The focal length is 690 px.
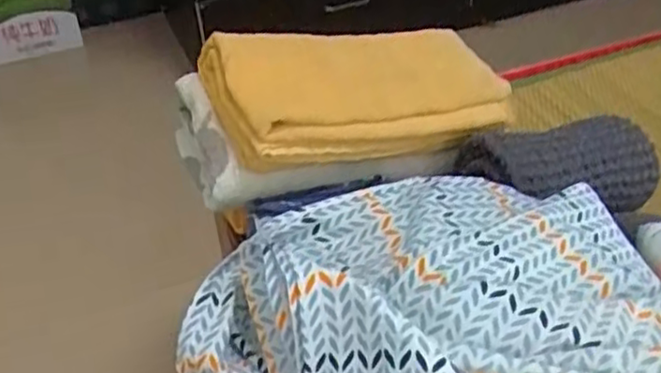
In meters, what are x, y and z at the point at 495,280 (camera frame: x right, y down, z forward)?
(0.114, 0.065, 0.474)

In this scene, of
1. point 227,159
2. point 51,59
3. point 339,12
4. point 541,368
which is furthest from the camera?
point 51,59

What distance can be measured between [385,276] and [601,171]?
0.955 feet

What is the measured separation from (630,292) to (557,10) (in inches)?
71.63

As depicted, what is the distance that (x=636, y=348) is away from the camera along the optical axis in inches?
16.88

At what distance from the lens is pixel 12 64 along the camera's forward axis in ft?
6.744

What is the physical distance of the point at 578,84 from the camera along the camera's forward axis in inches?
39.27

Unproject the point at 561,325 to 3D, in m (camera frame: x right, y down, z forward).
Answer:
(0.147, 0.089, 0.438)

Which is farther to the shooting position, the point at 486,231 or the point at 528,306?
the point at 486,231

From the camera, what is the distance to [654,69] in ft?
3.348

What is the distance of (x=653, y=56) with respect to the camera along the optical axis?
1.031 metres

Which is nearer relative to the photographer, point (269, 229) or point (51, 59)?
point (269, 229)

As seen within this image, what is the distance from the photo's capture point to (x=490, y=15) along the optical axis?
207.6 centimetres

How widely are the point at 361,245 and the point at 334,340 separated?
11.6cm

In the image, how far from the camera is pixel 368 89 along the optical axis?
72.3 cm

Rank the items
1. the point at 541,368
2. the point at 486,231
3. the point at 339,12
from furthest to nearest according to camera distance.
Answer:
1. the point at 339,12
2. the point at 486,231
3. the point at 541,368

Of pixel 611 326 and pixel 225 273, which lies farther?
pixel 225 273

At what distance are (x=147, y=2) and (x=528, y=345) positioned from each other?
2.091 m

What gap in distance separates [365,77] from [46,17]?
1495 mm

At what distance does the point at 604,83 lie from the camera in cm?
100.7

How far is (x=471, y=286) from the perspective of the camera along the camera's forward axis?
1.515 feet

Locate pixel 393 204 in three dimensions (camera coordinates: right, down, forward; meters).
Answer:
(0.053, 0.015, 0.573)
